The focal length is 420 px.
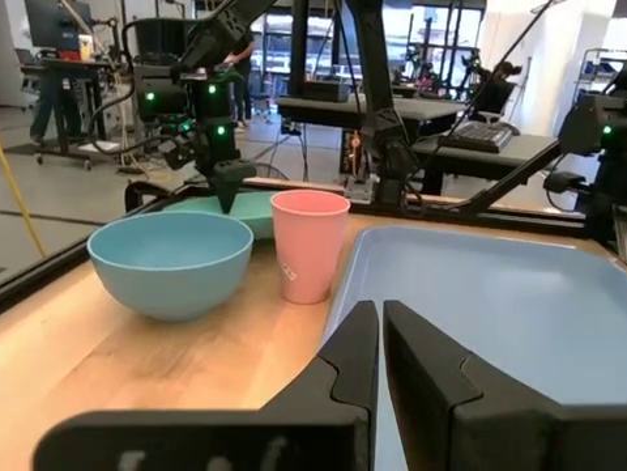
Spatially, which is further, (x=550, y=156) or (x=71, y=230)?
(x=71, y=230)

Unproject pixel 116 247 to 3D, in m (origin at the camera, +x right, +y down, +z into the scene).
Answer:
(-0.199, 0.013, 0.440)

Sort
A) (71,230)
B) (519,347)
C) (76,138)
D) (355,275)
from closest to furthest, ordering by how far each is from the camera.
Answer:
(519,347), (355,275), (71,230), (76,138)

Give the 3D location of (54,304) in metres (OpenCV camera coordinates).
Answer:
(-0.261, 0.069, 0.438)

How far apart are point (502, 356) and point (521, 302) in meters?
0.129

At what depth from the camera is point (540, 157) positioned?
0.719 meters

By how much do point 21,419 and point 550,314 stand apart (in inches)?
20.07

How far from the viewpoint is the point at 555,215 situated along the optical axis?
79.1 cm

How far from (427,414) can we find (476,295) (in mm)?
475

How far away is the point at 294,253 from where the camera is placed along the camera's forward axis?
1.444 feet

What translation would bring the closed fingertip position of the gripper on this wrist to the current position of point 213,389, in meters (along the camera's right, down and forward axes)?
(-0.095, 0.102, 0.231)

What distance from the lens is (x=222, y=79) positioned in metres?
0.594

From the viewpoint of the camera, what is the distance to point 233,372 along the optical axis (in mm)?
359

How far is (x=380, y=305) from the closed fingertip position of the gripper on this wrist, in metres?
0.368

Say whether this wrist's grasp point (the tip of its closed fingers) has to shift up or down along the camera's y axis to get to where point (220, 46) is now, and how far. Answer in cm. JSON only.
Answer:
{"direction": "up", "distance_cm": 27.5}

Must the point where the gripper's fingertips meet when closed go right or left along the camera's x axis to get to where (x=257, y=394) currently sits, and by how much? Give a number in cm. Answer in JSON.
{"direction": "left", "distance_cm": 6.0}

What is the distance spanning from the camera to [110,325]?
0.411 metres

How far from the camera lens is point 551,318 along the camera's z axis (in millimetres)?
464

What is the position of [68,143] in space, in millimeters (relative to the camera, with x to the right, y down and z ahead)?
(-2652, -999, 4726)

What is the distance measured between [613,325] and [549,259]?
0.167m

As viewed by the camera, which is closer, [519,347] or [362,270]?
[519,347]

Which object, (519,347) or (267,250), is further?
(267,250)

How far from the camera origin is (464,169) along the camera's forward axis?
3.679 ft

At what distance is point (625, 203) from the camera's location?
618 millimetres

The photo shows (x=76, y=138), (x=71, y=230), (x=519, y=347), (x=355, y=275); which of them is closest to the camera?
(x=519, y=347)

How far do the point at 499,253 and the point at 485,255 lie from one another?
26 millimetres

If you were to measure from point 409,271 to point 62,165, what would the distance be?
4816 mm
